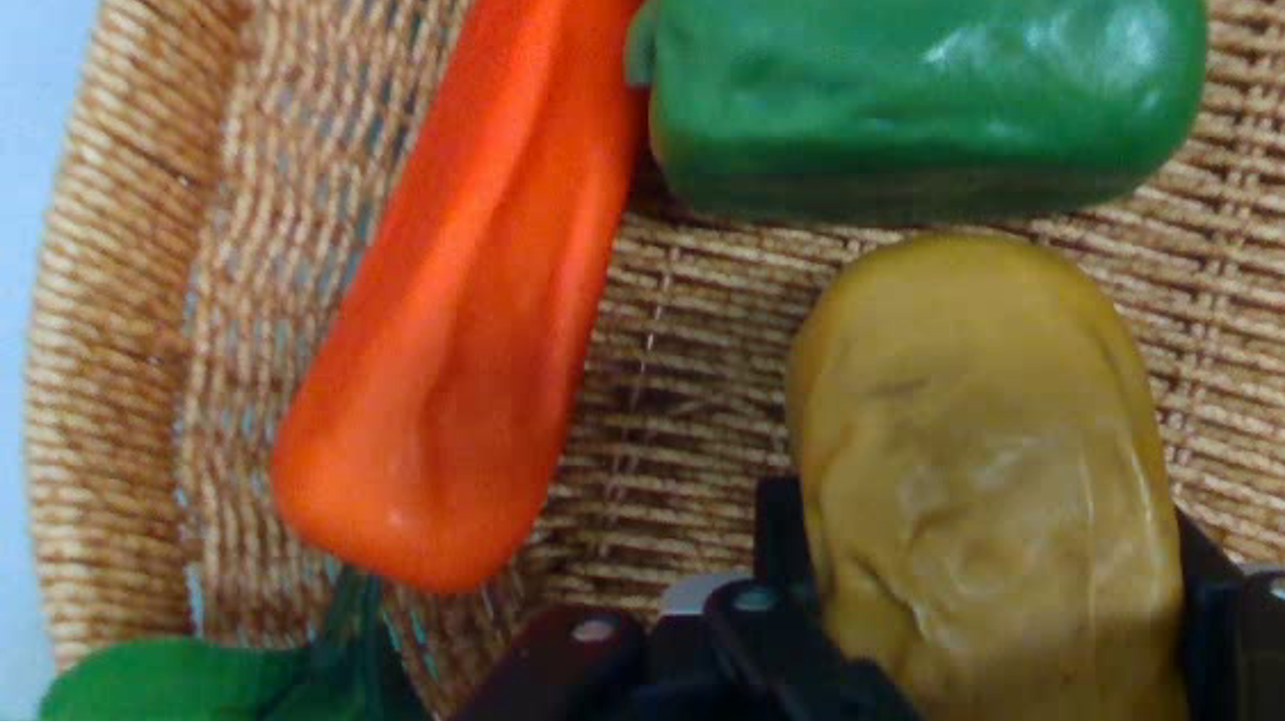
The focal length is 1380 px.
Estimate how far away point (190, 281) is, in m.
0.220
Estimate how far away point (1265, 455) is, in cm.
22.6
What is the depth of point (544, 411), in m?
0.217
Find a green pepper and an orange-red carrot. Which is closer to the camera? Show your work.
Green pepper: pixel (925, 17), depth ≈ 18.6 cm
Orange-red carrot: pixel (469, 281), depth ≈ 21.1 cm
Compare the depths: 18.6 < 21.1
Closer to the camera: green pepper
